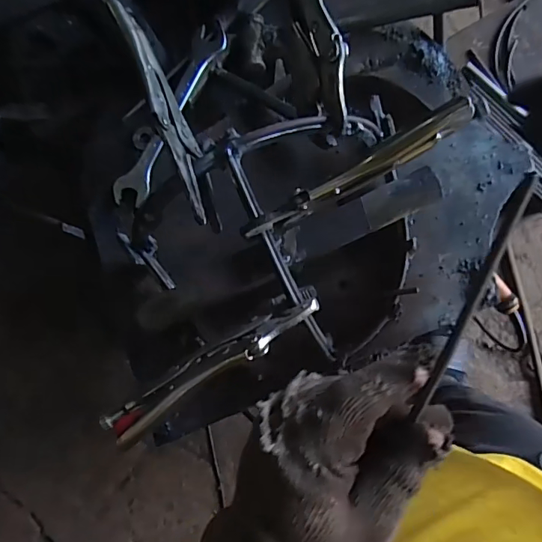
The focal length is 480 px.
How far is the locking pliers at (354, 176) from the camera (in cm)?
32.9
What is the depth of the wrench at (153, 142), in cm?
51.4
